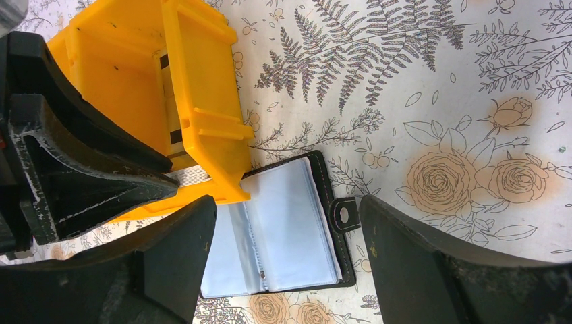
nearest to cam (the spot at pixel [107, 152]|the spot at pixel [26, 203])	spot at pixel [26, 203]
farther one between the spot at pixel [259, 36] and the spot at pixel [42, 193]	spot at pixel [259, 36]
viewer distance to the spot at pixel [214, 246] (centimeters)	26.3
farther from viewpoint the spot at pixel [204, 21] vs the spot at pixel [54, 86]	spot at pixel [204, 21]
